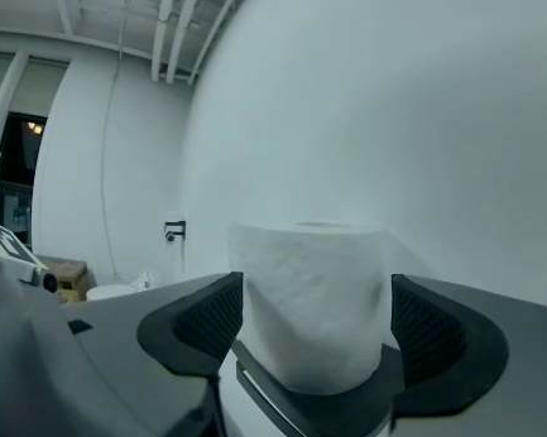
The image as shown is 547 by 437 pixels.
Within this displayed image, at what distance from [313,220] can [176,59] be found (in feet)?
7.087

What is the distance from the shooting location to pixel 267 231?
0.330ft

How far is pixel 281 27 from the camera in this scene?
0.990ft

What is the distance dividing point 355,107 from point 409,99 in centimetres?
5.7

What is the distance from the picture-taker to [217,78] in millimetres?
775

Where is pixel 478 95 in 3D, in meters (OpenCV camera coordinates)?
(0.135, -0.078, 0.063)

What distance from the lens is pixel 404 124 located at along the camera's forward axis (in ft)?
0.376

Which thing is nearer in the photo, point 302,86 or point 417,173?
point 417,173

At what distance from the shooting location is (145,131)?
177.9 centimetres

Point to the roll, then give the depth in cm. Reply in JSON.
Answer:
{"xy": [313, 301], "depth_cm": 9.3}

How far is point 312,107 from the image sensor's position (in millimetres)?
209

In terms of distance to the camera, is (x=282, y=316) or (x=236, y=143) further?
(x=236, y=143)

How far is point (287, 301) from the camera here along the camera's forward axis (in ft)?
0.325

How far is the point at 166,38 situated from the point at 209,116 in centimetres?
145.2

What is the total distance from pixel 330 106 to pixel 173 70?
7.354 ft

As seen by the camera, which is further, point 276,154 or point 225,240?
point 225,240

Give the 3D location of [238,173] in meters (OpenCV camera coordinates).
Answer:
(-0.077, -0.093, 0.402)

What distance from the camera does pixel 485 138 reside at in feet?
0.217
